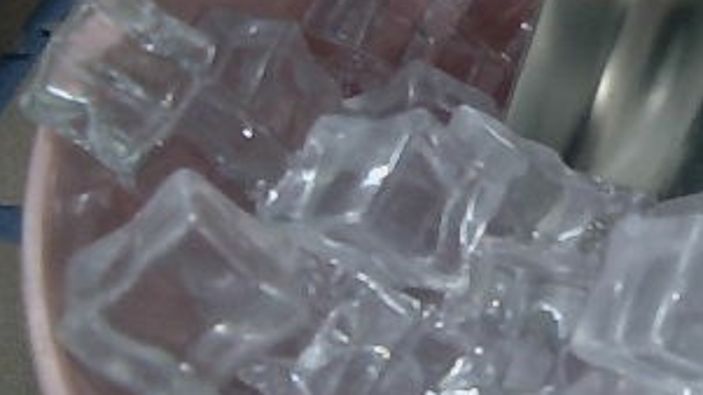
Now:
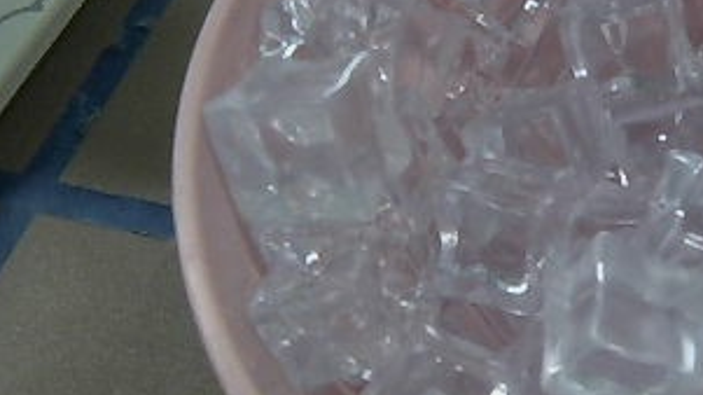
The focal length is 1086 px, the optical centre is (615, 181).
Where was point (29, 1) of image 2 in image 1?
out of view
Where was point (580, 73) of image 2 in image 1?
moved
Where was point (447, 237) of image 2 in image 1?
moved
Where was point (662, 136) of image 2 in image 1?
moved
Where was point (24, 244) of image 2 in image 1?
out of view
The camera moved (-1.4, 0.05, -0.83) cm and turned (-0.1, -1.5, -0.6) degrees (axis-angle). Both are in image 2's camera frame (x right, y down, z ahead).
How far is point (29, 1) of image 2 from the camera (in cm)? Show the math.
Match in image 1: out of view, so can't triangulate
Depth by eye: about 31.5 cm
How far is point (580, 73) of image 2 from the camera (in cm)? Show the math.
Match in image 1: it moved, so can't triangulate
Depth by eye: about 23.7 cm
